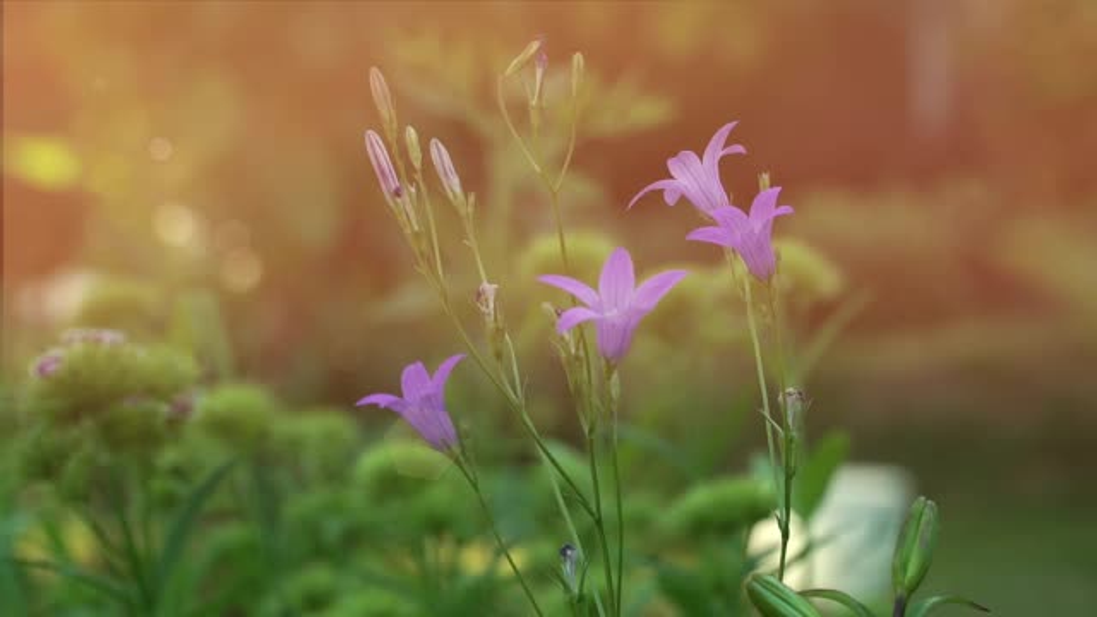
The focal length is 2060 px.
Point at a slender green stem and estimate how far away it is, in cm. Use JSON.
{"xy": [787, 434], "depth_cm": 46.9}
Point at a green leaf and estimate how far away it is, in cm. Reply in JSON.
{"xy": [185, 525], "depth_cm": 70.6}
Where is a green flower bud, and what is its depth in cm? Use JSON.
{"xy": [914, 547], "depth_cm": 46.7}
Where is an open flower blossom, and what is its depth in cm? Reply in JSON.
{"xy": [614, 302], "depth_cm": 47.0}
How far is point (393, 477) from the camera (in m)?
0.782
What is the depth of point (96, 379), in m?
0.680
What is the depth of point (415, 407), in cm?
48.6
